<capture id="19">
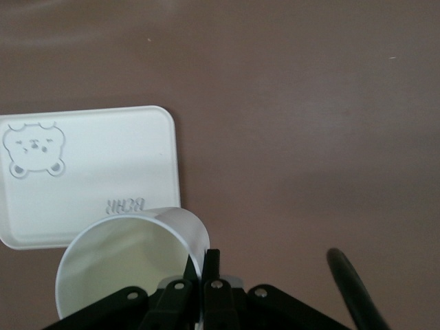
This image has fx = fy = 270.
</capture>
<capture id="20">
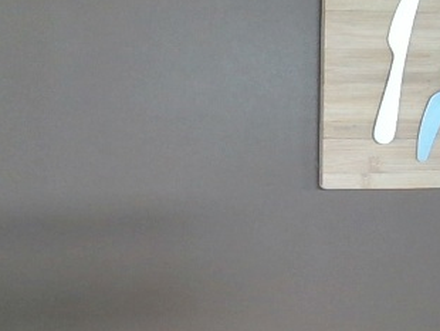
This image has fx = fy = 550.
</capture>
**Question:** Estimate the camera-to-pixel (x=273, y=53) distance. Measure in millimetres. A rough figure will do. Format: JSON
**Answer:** {"estimate_mm": 598}

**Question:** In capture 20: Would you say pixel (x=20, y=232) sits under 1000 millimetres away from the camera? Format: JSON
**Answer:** {"estimate": true}

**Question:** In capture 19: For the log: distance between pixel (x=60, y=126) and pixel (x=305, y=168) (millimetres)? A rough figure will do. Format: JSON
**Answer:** {"estimate_mm": 404}

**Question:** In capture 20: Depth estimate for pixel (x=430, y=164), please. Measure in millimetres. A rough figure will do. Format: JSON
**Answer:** {"estimate_mm": 600}

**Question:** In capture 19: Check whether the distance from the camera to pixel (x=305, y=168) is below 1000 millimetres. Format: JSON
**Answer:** {"estimate": true}

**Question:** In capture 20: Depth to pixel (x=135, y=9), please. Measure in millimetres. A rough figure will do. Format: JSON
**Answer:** {"estimate_mm": 591}

